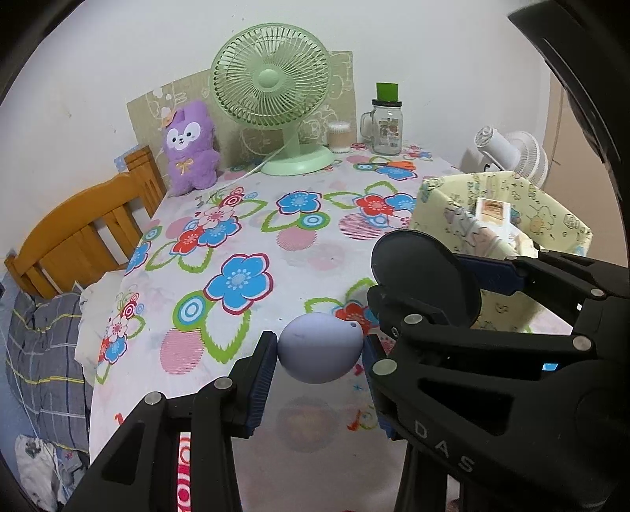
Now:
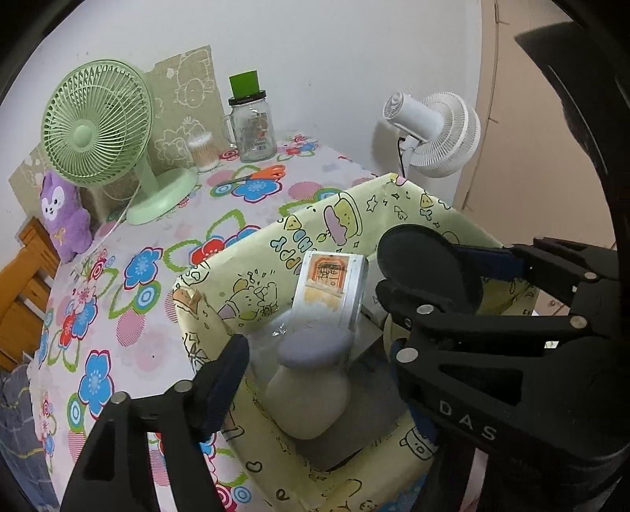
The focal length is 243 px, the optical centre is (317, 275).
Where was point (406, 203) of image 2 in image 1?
[520, 189]
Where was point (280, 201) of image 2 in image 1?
[420, 183]
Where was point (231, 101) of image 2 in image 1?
[374, 102]
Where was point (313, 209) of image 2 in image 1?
[484, 174]
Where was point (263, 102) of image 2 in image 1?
[398, 110]
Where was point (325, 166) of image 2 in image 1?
[444, 170]
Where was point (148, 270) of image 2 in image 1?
[308, 204]
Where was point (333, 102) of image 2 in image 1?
[437, 124]
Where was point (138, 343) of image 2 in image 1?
[310, 250]
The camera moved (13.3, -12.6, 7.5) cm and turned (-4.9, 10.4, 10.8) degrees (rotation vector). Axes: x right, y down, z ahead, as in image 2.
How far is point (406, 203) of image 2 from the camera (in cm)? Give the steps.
In image 1: (520, 189)
Lens distortion: too large to triangulate
Depth ~ 18.8 cm
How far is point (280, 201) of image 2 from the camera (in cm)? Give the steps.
In image 1: (420, 183)
Lens distortion: too large to triangulate
Depth ~ 33.7 cm
